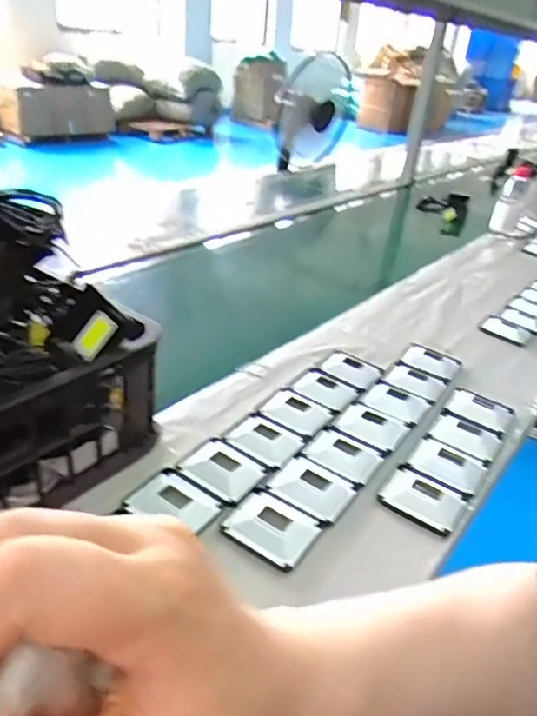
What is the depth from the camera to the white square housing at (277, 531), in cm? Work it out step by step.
Edge pixels: (235, 507), (306, 552)
Real size across the line of sight ≈ 7.8 cm
Size in the image = sqrt((306 - 235)^2 + (552 - 507)^2) = 84 px
Focal length ≈ 550 px
Depth = focal length * real size / size in the image = 550 * 7.8 / 84 = 51.1 cm
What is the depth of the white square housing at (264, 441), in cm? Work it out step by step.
Edge pixels: (239, 424), (292, 456)
Real size across the line of sight ≈ 7.0 cm
Size in the image = sqrt((292 - 239)^2 + (456 - 424)^2) = 62 px
Depth = focal length * real size / size in the image = 550 * 7.0 / 62 = 62.1 cm
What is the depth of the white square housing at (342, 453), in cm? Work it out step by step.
Edge pixels: (312, 440), (373, 474)
Real size across the line of sight ≈ 7.9 cm
Size in the image = sqrt((373 - 312)^2 + (474 - 440)^2) = 70 px
Depth = focal length * real size / size in the image = 550 * 7.9 / 70 = 62.1 cm
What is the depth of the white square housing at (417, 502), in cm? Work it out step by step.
Edge pixels: (386, 482), (459, 520)
Real size across the line of sight ≈ 8.4 cm
Size in the image = sqrt((459 - 386)^2 + (520 - 482)^2) = 82 px
Depth = focal length * real size / size in the image = 550 * 8.4 / 82 = 56.3 cm
